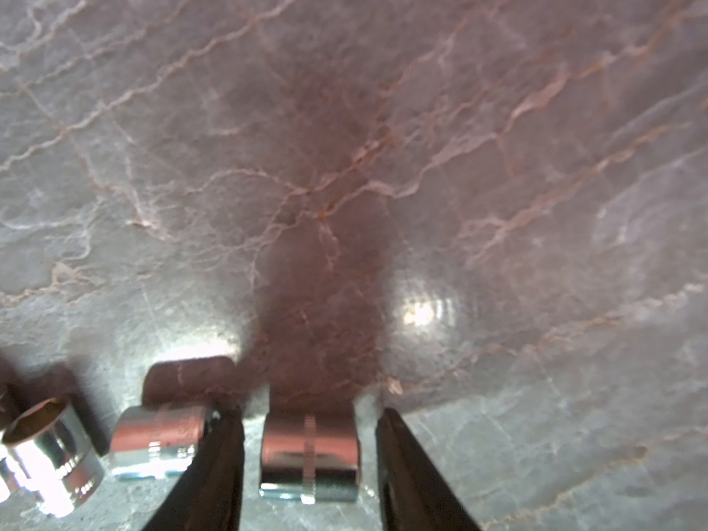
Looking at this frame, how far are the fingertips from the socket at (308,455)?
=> 10 mm
